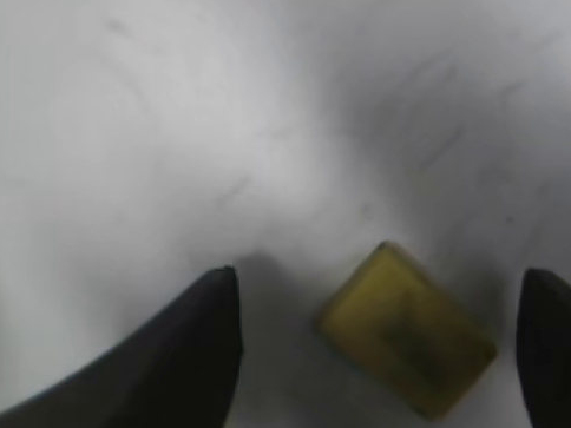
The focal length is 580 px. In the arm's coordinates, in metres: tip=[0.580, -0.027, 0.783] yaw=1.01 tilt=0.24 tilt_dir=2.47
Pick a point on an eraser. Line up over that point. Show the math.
Eraser: pixel (406, 330)
Where the gripper would land: (378, 326)
Offset right in the image ≈ 0.006 m
Offset up in the image ≈ -0.001 m
Image right, in the arm's axes = (cos(yaw), sin(yaw)) = (cos(1.01), sin(1.01)) = (0.532, 0.847)
Image up, in the arm's axes = (-sin(yaw), cos(yaw)) = (-0.847, 0.532)
Move = offset right × image right + offset up × image up = 0.006 × (0.532, 0.847) + (-0.001) × (-0.847, 0.532) = (0.004, 0.005) m
Target = tip + move = (0.580, -0.027) + (0.004, 0.005) = (0.584, -0.022) m
Distance to move = √(0.004² + 0.005²) = 0.006 m
Already lined up (within 0.02 m)? 0.006 < 0.02, so yes
